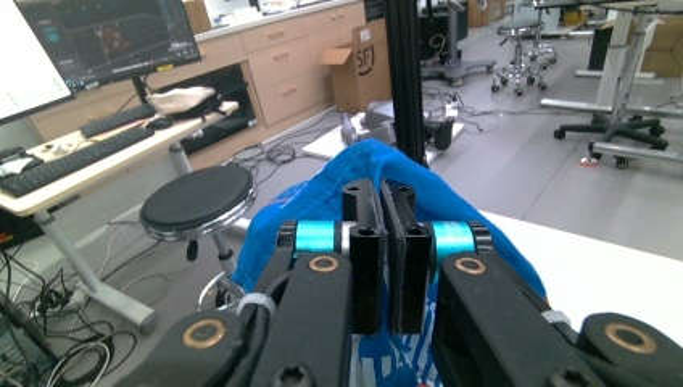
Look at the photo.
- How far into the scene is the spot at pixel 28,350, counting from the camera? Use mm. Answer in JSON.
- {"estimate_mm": 1162}
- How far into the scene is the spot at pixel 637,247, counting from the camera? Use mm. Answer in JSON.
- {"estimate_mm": 1266}
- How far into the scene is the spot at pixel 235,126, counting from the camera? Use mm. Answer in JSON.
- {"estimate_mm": 2572}
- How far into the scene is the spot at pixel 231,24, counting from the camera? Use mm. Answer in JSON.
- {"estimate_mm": 2397}
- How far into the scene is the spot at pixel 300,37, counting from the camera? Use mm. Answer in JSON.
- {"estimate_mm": 2766}
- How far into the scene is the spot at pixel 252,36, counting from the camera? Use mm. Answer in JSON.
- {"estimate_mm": 2475}
